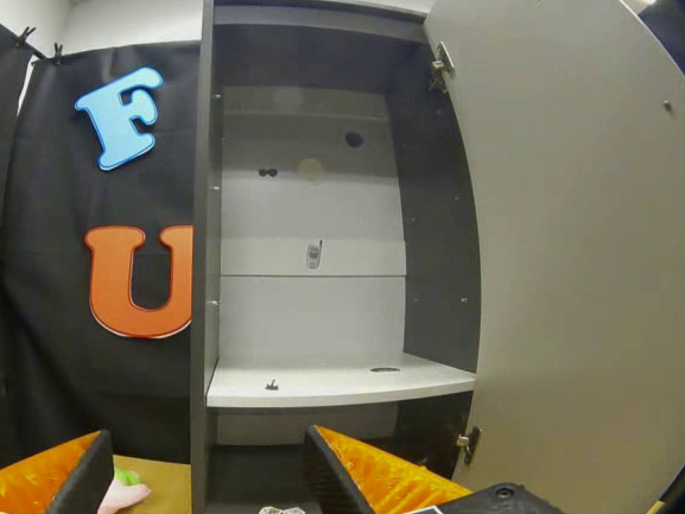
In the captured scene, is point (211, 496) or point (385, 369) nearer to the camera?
point (211, 496)

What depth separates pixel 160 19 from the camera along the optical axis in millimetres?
1335

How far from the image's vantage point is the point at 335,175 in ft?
2.304

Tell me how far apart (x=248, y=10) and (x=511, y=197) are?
470 millimetres

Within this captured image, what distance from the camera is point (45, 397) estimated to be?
686 mm

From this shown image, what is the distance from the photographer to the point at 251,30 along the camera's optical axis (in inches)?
18.55

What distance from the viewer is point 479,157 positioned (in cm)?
46.3

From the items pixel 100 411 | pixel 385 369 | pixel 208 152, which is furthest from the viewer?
pixel 100 411

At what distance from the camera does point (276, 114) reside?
0.691 metres

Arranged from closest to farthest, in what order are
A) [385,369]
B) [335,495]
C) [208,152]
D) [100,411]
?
[335,495] → [208,152] → [385,369] → [100,411]

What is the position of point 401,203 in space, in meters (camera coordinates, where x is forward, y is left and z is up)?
(0.725, -0.118, 0.114)

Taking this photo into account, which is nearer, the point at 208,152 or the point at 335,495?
the point at 335,495

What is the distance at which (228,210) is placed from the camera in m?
0.645

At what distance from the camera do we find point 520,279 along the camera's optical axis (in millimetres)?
396

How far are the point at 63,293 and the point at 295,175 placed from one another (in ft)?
2.072

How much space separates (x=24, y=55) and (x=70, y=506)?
1.329m

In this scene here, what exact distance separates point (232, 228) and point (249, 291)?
0.130 metres

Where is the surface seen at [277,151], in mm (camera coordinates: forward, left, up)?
(681, 113, 225)

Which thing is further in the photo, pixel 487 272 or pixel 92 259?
pixel 92 259

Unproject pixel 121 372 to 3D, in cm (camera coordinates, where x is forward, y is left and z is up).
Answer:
(73.0, 49.4, -31.1)

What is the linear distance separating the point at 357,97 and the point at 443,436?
712 millimetres

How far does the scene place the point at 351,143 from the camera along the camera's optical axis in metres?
0.720

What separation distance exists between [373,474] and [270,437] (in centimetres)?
60.2
